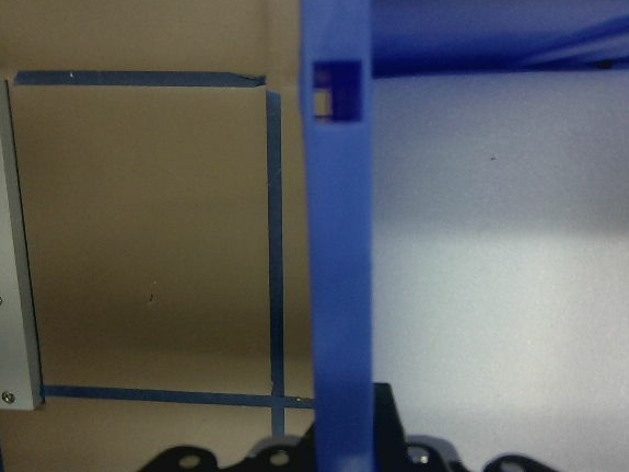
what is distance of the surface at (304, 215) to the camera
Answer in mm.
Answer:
357mm or so.
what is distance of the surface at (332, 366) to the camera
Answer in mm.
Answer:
101mm or so.
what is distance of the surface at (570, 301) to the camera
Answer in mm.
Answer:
321mm or so.
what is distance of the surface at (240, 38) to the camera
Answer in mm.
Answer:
336mm or so.
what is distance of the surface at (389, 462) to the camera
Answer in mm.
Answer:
113mm or so.
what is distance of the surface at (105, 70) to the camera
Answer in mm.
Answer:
348mm or so.
